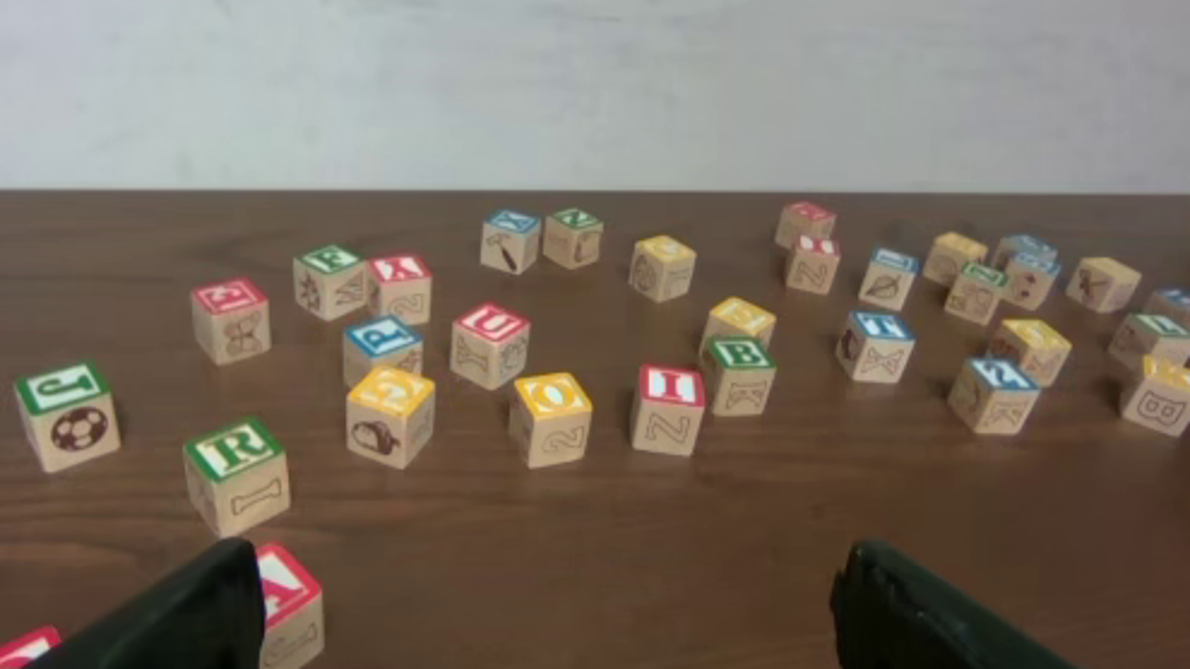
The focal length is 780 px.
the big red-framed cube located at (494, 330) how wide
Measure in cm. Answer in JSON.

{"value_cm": 4.4}

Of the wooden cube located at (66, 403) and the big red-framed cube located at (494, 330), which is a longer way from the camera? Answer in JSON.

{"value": "big red-framed cube"}

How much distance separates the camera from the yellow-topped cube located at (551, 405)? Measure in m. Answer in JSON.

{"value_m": 0.356}

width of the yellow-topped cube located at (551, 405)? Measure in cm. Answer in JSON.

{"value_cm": 3.7}

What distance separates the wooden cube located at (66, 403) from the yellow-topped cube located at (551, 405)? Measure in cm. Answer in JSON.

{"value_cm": 20.3}

